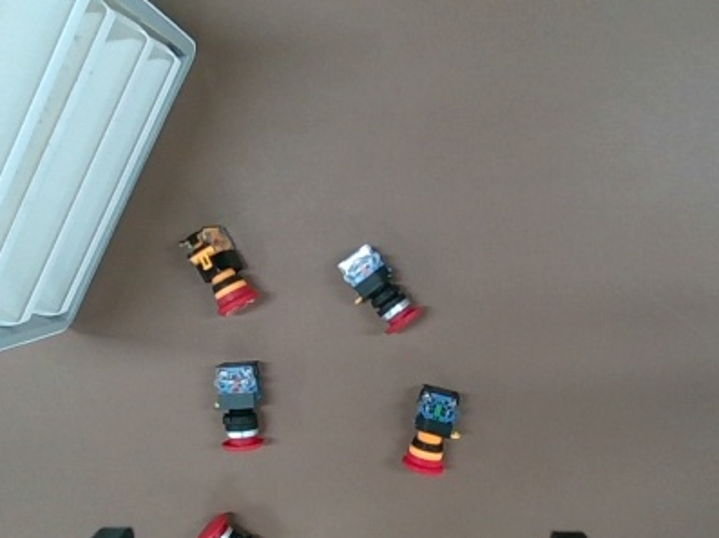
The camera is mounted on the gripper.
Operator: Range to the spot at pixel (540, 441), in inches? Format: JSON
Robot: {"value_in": 24.9}
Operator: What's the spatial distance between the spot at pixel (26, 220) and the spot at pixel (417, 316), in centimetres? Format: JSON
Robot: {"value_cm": 32.5}
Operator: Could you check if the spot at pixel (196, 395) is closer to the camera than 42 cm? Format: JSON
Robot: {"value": false}
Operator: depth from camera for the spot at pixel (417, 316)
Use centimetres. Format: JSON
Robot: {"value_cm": 63.3}
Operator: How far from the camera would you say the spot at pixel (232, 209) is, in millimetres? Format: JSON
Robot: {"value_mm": 639}
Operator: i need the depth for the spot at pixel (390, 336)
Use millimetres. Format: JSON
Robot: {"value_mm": 636}
